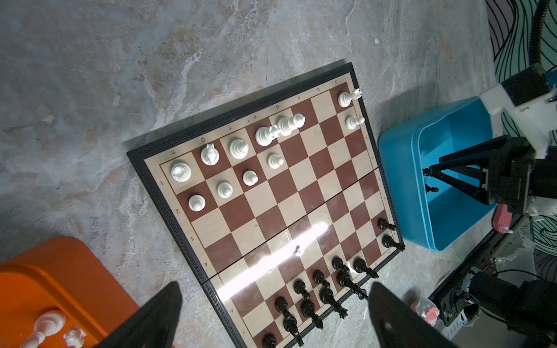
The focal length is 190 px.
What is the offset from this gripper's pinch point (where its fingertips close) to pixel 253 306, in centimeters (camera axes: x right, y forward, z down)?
(-2.5, 14.2, 9.3)

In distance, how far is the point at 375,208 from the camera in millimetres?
299

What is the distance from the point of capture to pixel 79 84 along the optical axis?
179 mm

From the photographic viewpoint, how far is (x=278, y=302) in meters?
0.245

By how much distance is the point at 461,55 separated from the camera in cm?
37.6

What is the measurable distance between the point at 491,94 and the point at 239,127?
0.986 feet

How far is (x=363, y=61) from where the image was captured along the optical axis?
293 millimetres

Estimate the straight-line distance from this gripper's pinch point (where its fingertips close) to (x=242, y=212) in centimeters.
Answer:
13.6

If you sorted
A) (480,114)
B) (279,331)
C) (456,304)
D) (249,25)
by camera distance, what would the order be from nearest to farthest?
(249,25)
(279,331)
(480,114)
(456,304)

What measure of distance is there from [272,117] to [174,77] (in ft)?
0.362

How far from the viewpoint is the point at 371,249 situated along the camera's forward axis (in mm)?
302

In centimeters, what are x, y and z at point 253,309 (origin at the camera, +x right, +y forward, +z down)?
(-2.6, 23.7, 14.8)

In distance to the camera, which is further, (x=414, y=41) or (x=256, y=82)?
(x=414, y=41)

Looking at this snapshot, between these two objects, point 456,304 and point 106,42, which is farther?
point 456,304

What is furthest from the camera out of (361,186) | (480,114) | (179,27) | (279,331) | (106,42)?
(480,114)

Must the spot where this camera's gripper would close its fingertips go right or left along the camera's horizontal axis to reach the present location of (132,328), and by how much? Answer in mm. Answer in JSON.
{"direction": "left", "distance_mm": 47}

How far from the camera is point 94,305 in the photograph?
0.519 ft

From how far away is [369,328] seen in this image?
33.5 cm

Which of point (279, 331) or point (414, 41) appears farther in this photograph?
point (414, 41)

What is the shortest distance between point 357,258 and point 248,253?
0.168 meters

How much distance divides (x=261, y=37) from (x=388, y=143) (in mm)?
225

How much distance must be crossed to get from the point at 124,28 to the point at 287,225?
0.832 feet

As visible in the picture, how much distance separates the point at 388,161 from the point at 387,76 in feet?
0.417

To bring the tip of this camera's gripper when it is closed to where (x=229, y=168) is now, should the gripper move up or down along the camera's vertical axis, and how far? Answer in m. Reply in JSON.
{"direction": "up", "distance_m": 0.061}

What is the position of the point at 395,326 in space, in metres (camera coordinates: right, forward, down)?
(0.046, 0.074, 0.052)

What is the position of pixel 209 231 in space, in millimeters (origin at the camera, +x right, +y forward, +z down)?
(-70, 212, 53)

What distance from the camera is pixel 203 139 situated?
0.205 metres
